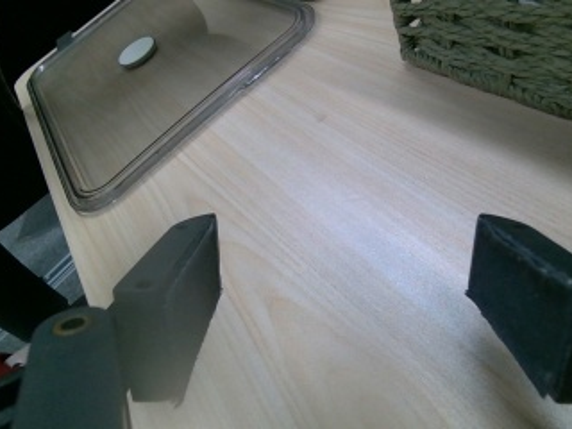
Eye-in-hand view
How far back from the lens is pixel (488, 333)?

about 11.4 cm

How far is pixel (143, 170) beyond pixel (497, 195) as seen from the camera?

about 10.7 cm

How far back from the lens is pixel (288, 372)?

about 13.6 cm

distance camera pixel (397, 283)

about 13.6 cm

